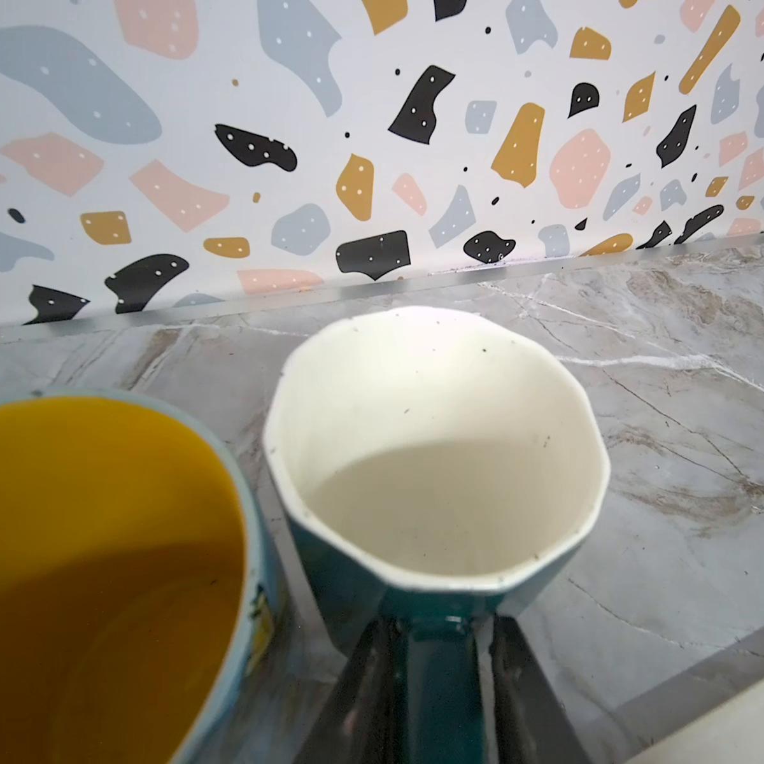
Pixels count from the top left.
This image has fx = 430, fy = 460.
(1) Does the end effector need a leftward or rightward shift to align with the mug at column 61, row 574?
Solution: left
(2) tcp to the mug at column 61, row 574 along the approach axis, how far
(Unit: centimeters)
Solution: 3.1
